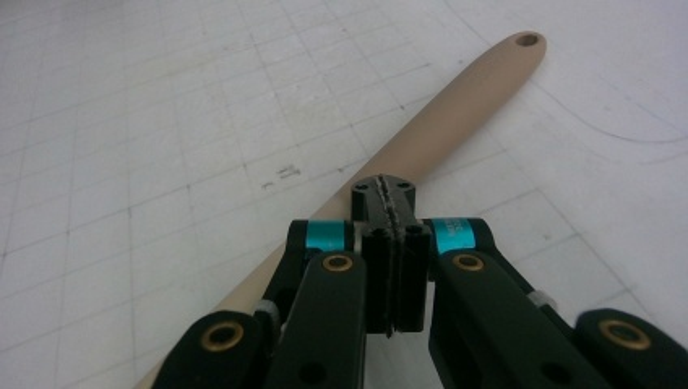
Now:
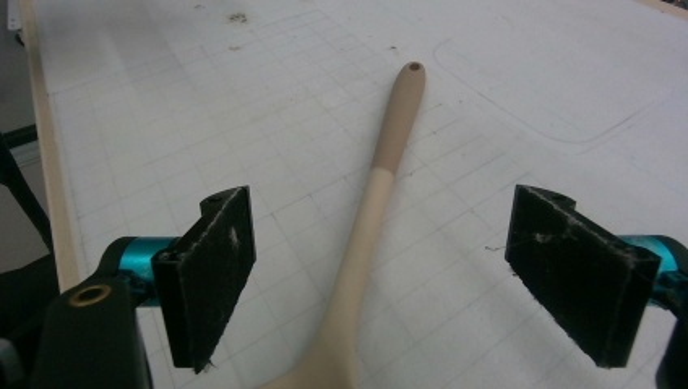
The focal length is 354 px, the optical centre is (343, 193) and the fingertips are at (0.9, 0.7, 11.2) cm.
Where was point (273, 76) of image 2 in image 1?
[218, 19]
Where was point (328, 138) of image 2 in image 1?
[249, 105]
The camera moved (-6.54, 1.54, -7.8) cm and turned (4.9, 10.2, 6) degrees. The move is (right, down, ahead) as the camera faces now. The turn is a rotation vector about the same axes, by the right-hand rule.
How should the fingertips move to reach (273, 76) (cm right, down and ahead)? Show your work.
Same point in image 1: (218, 19)
Lens distortion: small
Without the rotation = (218, 19) rotated by (-4.9, -10.2, -6) degrees = (131, 60)
Parallax in x = 131 - 273 = -142 px
Pixels from centre = 131 - 343 = -212 px
Depth = (focal length · move right - pixels from centre · move ahead) / parallax = (354 · (-6.54) - (-212) · (-7.8)) / (-142) = (-2315.16 - 1653.6) / (-142) = -3968.76 / (-142) = 27.9 cm
Right of the camera = (x - centre x) · depth / focal length = (273 - 343) · 27.9 / 354 = -5.5 cm
Down from the camera = (y - centre y) · depth / focal length = (76 - 193) · 27.9 / 354 = -9.2 cm
Offset = (right, down, depth) - fingertips = (-5.5, -9.2, 27.9) - (0.9, 0.7, 11.2) = (-6.4, -9.9, 16.7) cm
Between the fingers? no
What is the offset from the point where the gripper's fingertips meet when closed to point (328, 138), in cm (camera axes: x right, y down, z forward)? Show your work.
Same point in image 1: (249, 105)
Lens distortion: small
Without the rotation = (249, 105) rotated by (-4.9, -10.2, -6) degrees = (172, 146)
Parallax in x = 172 - 328 = -156 px
Pixels from centre = 172 - 343 = -171 px
Depth = (focal length · move right - pixels from centre · move ahead) / parallax = (354 · (-6.54) - (-171) · (-7.8)) / (-156) = (-2315.16 - 1333.8) / (-156) = -3648.96 / (-156) = 23.4 cm
Right of the camera = (x - centre x) · depth / focal length = (328 - 343) · 23.4 / 354 = -1.0 cm
Down from the camera = (y - centre y) · depth / focal length = (138 - 193) · 23.4 / 354 = -3.6 cm
Offset = (right, down, depth) - fingertips = (-1.0, -3.6, 23.4) - (0.9, 0.7, 11.2) = (-1.9, -4.3, 12.2) cm
Between the fingers? no
